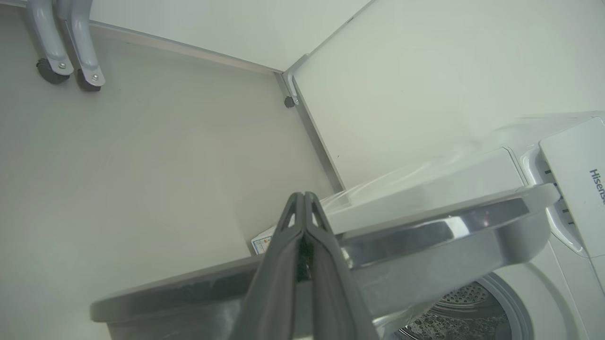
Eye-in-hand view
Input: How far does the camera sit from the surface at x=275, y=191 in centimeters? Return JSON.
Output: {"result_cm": 96.3}
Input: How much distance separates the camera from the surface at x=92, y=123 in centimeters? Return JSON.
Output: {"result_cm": 58.4}
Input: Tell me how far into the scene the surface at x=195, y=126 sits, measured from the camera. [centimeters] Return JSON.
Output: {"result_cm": 81.5}
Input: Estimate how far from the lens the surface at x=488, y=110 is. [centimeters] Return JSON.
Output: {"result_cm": 78.8}
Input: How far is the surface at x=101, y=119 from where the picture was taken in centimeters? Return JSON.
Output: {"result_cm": 60.3}
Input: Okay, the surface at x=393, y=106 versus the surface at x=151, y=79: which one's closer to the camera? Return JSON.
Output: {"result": "surface at x=151, y=79"}
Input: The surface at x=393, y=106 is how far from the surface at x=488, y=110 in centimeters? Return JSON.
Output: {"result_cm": 32.7}
